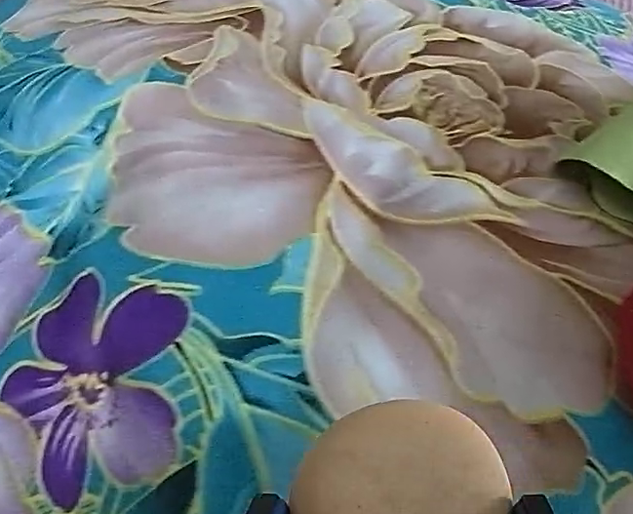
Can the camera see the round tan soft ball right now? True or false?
True.
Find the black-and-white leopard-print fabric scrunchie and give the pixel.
Not in this picture.
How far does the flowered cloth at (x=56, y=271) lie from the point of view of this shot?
19.4 cm.
